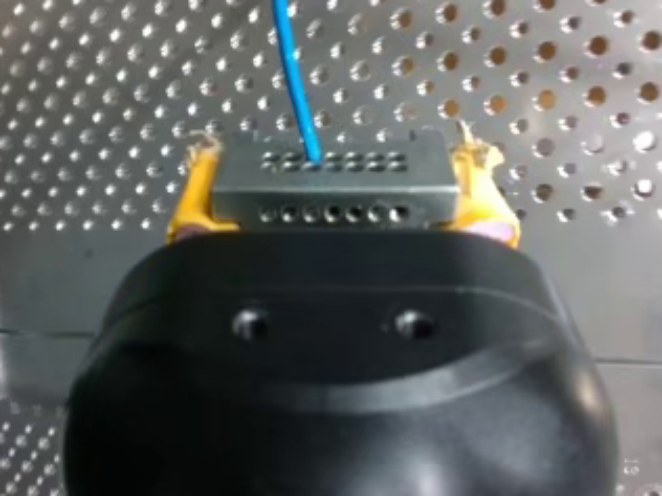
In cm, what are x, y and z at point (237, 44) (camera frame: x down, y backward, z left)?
(-10.1, -31.1, 4.6)

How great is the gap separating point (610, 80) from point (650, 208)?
0.186ft

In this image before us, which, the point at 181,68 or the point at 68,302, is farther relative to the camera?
the point at 68,302

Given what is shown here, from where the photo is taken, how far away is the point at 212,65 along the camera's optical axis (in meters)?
0.316

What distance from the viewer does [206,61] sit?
31.6cm

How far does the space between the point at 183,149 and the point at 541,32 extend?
7.21 inches

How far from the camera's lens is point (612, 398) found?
0.981ft

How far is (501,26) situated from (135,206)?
213 mm

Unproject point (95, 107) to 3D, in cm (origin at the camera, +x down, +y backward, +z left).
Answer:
(-7.7, -34.2, 12.9)

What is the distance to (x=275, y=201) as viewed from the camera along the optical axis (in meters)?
0.120

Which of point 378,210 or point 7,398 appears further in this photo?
point 7,398

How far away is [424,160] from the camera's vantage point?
127 mm

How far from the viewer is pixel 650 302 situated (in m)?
0.283

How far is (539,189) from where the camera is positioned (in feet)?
0.940

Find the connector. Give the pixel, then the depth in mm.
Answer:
[327, 199], 119 mm

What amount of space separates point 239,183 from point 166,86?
22.8 cm

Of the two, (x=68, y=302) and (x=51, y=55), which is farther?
(x=68, y=302)

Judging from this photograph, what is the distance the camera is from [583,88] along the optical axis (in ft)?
0.883
